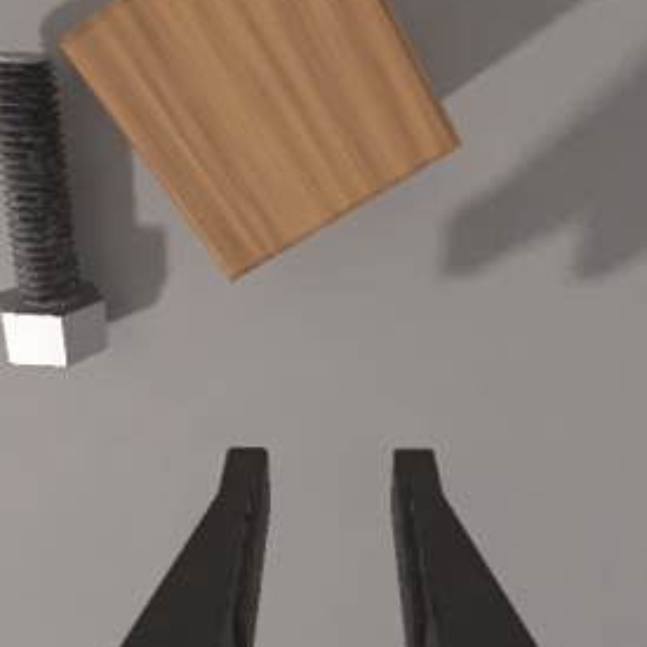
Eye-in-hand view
Query: Please compute the straight-line distance between point [450, 111] and the bolt @ [41, 222]. (Unit: centimeters)
Result: ~8.0 cm
Query: i need the depth for the cube @ [267, 76]
(Unit: centimeters)
Result: ~9.2 cm
Query: Depth to the bolt @ [41, 222], please. (Unit: centimeters)
Result: ~12.7 cm
Query: How far is point [499, 149] located from the cube @ [267, 76], in centimeters?
Result: ~6.0 cm
Query: I'd like the distance from the camera to point [27, 476]. (Unit: centimeters)
Result: ~16.9 cm
Query: Calculate the distance from point [27, 476] to point [549, 267]. (Unit: centimeters)
Result: ~13.3 cm
